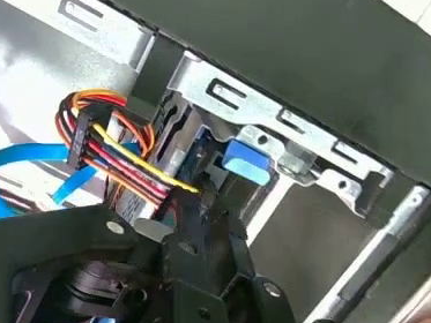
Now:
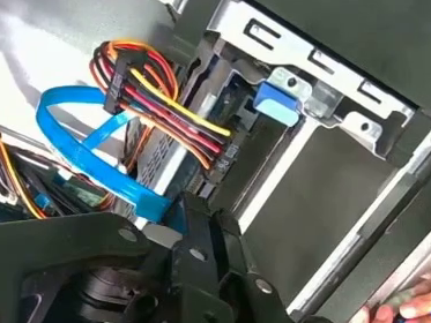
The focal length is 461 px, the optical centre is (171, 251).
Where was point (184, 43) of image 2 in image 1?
[142, 103]
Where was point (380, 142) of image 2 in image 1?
[359, 202]
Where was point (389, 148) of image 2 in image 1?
[369, 207]
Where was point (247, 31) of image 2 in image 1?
[210, 91]
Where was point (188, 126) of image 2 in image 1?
[155, 183]
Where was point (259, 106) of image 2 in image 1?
[228, 165]
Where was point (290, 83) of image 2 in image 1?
[261, 141]
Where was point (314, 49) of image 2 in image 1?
[283, 109]
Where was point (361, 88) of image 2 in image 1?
[335, 148]
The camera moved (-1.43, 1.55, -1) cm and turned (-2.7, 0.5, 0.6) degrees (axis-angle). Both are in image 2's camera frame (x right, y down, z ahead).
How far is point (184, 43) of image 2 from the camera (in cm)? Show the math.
In image 1: (142, 103)
Lens distortion: small
With the camera's turn undone = (142, 103) rotated by (2.7, -0.5, -0.6) degrees = (136, 79)
Shift in x = 136 − 184 = -48 px
Pixels from centre = 136 − 171 = -35 px
Depth = (focal length × move right − pixels from centre × move ahead) / shift = (461 × (-1.43) − (-35) × (-1)) / (-48) = (-659.23 − 35) / (-48) = -694.23 / (-48) = 14.5 cm
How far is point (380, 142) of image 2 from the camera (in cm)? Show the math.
In image 1: (359, 202)
Lens distortion: small
With the camera's turn undone = (359, 202) rotated by (2.7, -0.5, -0.6) degrees = (355, 178)
Shift in y = 178 − 142 = 36 px
Pixels from centre = 178 − 251 = -73 px
Depth = (focal length × move down − pixels from centre × move ahead) / shift = (461 × 1.55 − (-73) × (-1)) / 36 = (714.55 − 73) / 36 = 641.55 / 36 = 17.8 cm
